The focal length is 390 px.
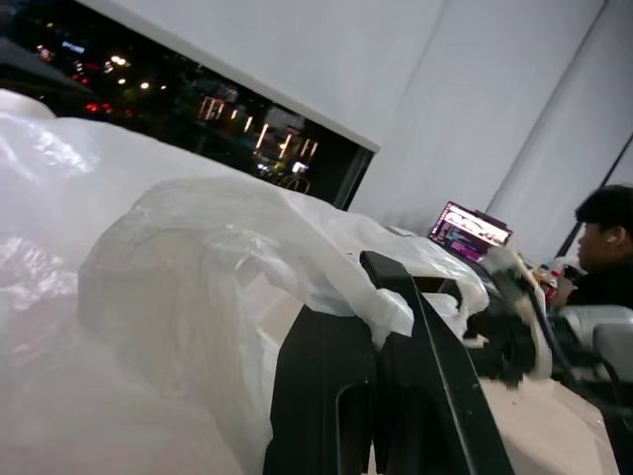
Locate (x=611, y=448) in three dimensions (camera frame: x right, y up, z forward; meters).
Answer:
(0.337, -0.239, 0.448)

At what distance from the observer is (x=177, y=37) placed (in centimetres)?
86.4

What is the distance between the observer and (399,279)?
0.072m

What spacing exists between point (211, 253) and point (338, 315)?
0.117 ft

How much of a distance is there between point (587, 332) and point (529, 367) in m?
0.053

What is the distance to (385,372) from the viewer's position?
0.062 meters

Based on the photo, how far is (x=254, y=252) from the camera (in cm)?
8.2

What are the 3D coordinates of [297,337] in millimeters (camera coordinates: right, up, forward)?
(-4, -17, 68)

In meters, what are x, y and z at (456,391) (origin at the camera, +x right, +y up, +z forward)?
(0.021, -0.023, 0.059)

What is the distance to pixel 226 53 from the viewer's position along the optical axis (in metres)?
0.931

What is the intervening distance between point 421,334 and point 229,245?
0.045 meters

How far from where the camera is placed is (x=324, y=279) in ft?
0.251

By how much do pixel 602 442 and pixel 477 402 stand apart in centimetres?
54.8

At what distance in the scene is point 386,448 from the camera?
0.063m

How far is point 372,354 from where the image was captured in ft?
0.209

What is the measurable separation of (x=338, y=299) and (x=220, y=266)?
2.9 cm

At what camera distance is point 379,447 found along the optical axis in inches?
2.49
